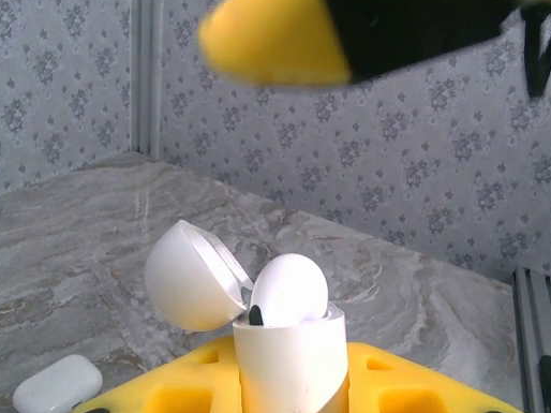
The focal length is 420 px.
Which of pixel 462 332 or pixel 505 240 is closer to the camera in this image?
pixel 462 332

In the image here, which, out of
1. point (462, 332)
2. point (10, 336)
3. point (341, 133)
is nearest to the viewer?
point (10, 336)

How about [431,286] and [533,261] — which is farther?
[533,261]

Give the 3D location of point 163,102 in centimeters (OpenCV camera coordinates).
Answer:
(-22.2, -20.6, 84.2)

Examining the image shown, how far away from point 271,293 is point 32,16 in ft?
2.257

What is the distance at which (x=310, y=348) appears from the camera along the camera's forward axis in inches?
2.80

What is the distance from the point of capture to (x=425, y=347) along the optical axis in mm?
460

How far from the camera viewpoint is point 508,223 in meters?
0.640

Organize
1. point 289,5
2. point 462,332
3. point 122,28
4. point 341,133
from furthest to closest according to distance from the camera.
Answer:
point 122,28, point 341,133, point 462,332, point 289,5

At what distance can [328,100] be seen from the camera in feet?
2.286

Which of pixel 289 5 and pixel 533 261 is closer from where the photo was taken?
pixel 289 5

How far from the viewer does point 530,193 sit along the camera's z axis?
613 mm

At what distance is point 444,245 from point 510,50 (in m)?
0.311

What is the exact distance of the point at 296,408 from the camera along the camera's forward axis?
0.070m

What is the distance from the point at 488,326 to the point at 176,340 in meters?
0.373

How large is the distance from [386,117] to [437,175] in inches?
4.86

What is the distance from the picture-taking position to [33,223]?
0.558m

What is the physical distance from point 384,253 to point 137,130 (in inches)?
21.53

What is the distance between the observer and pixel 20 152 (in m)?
0.650

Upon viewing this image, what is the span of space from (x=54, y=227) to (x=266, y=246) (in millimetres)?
282

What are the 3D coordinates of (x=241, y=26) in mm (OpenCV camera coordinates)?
(-11, -61, 142)

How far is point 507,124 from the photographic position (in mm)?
596

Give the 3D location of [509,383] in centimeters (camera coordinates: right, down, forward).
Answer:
(24.7, 18.7, 43.0)
